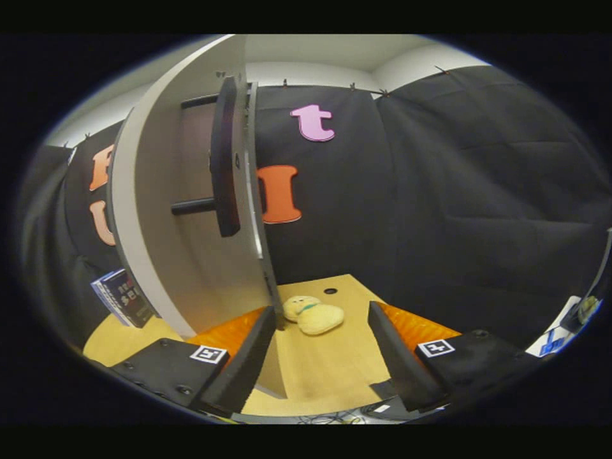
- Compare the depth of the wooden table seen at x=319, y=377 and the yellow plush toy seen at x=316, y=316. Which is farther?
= yellow plush toy
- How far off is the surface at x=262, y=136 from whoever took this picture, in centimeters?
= 83.0
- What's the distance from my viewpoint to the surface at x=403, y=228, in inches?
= 40.4
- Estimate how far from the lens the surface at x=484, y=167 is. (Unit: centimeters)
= 60.1
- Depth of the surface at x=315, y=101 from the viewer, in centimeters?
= 86.5
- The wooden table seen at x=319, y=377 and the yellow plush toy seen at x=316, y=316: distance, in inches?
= 7.8
